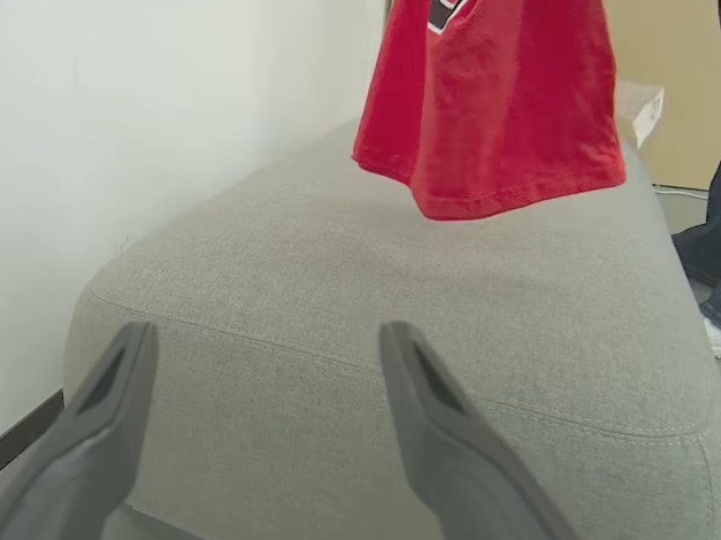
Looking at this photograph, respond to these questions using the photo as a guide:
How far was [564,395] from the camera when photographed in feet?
1.30

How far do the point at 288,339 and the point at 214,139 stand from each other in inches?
28.94

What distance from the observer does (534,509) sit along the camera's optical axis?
0.07 meters

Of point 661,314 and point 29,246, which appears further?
point 29,246

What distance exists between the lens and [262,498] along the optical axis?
45.6 cm

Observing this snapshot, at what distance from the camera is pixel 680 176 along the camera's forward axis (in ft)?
5.95

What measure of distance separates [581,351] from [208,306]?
28.5 centimetres

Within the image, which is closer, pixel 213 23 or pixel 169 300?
pixel 169 300

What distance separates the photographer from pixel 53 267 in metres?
0.75

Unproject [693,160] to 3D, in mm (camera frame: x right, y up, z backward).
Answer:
(980, 326, -1793)

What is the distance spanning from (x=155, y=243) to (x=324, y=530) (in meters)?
0.31

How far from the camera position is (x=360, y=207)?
60.5cm

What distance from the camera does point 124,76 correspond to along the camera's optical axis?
2.621ft

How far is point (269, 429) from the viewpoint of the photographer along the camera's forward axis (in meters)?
0.43

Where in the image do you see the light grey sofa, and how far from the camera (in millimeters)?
(465, 356), 417 millimeters

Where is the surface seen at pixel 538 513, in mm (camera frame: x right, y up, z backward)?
(21, -29, -71)

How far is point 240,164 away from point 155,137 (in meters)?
0.30
